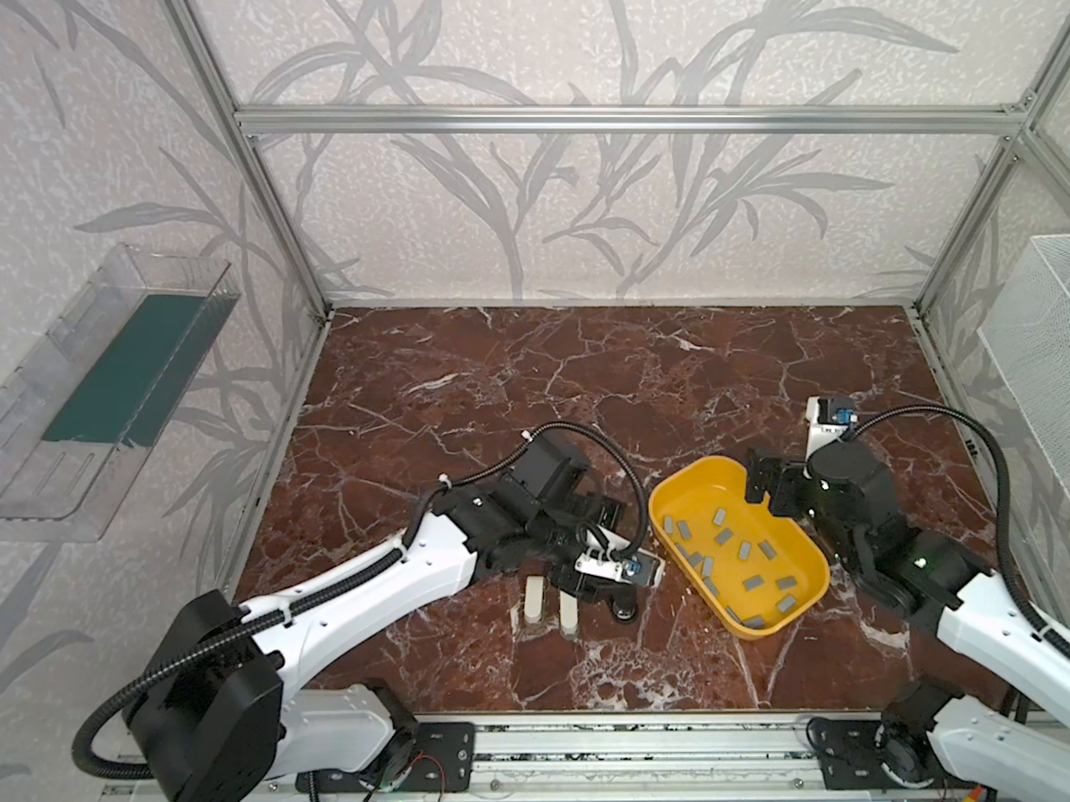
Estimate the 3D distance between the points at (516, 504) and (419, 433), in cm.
48.1
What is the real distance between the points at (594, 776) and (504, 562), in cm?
35.4
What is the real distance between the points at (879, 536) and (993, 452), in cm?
14.6
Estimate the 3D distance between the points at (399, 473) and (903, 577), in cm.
73.3
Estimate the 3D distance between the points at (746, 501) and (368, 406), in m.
0.669
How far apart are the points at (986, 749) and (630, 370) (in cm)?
71.6
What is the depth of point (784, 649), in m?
0.839
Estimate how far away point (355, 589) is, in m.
0.483
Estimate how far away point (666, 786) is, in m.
0.746
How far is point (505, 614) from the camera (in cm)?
86.6
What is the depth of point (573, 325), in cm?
121.4
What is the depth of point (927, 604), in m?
0.544
